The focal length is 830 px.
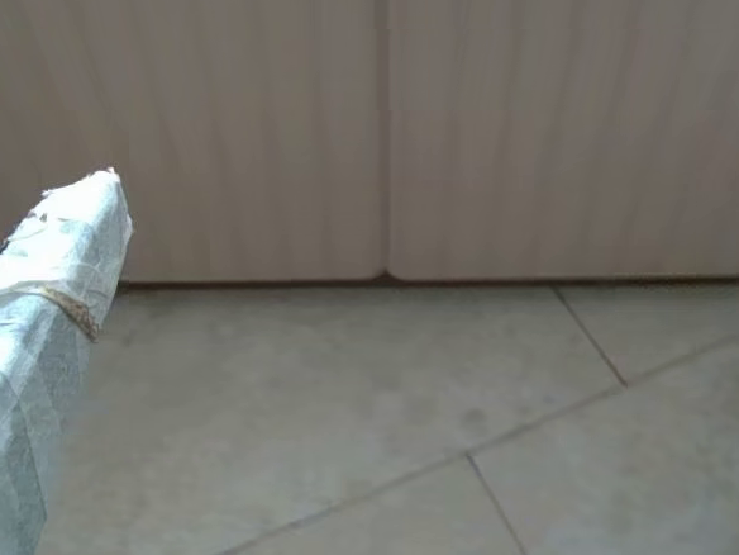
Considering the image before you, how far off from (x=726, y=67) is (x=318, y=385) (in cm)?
50.4

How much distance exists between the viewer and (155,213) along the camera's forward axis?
0.84 m

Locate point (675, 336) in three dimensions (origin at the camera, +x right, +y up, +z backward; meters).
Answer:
(0.341, -0.065, -0.926)

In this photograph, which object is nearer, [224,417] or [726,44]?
[726,44]

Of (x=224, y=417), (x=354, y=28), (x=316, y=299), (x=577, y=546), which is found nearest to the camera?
(x=354, y=28)

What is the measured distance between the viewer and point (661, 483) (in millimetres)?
815

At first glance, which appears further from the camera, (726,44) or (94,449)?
(94,449)

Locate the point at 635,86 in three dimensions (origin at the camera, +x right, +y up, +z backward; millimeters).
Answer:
(230, 165, -710)

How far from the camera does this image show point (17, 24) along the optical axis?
66.5 cm

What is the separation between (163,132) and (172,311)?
273 mm

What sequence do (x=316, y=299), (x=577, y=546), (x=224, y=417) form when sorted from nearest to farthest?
1. (x=577, y=546)
2. (x=224, y=417)
3. (x=316, y=299)

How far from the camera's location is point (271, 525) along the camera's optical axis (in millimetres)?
795

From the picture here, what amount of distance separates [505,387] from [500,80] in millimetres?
343

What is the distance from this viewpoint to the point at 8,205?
83.6cm

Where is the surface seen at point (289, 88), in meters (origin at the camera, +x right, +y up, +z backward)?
(-0.070, 0.163, -0.711)

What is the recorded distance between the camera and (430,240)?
0.87m

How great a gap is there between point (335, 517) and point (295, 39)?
0.44 m

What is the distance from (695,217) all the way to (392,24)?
1.270 ft

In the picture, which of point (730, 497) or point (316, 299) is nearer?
point (730, 497)

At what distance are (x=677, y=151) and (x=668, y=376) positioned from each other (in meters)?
0.26

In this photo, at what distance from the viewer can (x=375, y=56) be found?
0.68 m

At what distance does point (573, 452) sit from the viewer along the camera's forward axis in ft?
2.75

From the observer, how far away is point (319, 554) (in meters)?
0.78
